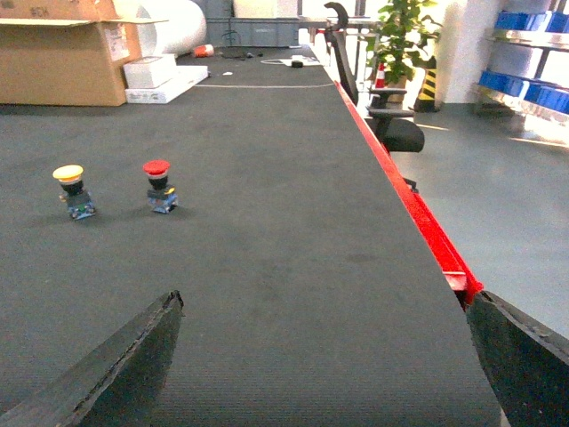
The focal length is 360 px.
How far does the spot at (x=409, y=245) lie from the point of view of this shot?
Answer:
51.0 centimetres
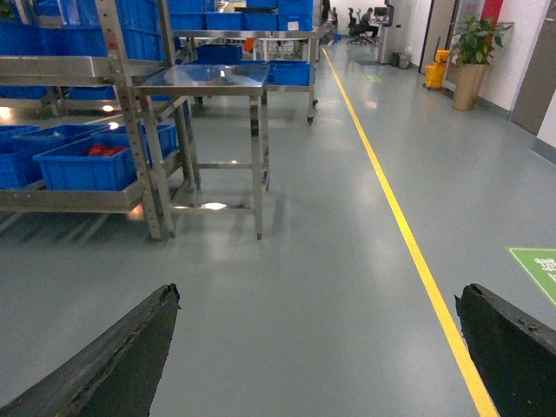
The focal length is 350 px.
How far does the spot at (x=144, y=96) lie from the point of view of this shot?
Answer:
149.8 centimetres
